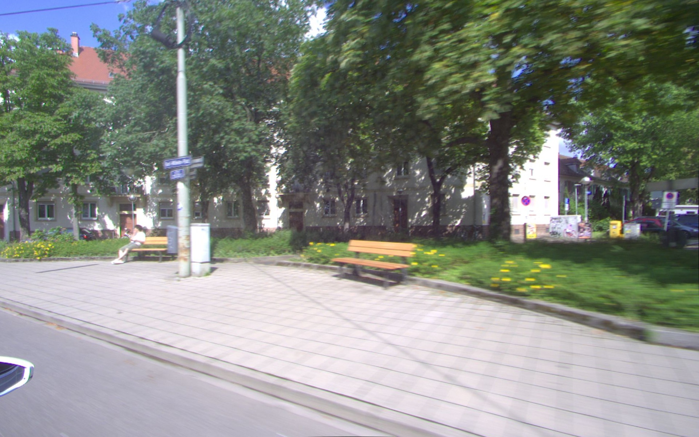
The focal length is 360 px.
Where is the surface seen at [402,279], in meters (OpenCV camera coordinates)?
(1.11, 1.10, 7.55)

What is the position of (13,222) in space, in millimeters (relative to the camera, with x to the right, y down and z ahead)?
(-27732, -194, 29428)

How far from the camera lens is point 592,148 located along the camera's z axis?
36.7m

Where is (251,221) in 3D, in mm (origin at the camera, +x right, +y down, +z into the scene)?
(-4926, -166, 17953)

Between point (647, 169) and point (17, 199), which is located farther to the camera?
point (647, 169)

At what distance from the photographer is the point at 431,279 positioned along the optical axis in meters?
7.21

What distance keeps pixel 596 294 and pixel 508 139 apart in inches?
287

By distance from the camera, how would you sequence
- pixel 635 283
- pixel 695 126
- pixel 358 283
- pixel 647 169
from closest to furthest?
1. pixel 635 283
2. pixel 358 283
3. pixel 695 126
4. pixel 647 169

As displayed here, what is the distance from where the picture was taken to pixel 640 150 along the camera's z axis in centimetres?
3372

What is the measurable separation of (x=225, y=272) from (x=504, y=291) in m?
7.28

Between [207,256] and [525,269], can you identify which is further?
[207,256]

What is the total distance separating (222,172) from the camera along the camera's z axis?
18.3m

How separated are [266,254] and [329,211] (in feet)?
65.6

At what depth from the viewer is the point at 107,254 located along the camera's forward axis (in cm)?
1389

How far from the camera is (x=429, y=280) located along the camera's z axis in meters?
7.12

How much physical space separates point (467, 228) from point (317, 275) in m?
20.8

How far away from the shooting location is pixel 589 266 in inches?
226

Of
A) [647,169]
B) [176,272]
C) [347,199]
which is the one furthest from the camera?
[647,169]

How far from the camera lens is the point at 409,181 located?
97.4 feet

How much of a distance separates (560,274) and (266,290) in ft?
17.7

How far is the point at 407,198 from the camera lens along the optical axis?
3013cm

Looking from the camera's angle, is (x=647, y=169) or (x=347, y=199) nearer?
(x=347, y=199)

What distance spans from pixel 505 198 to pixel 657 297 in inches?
280
